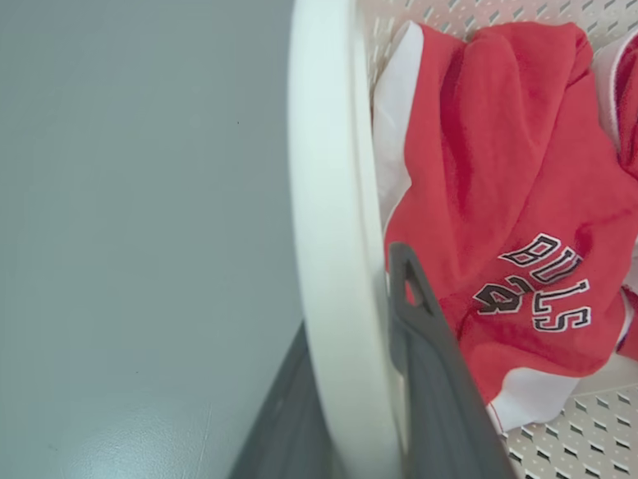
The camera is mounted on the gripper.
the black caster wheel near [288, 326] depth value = Black caster wheel not visible.
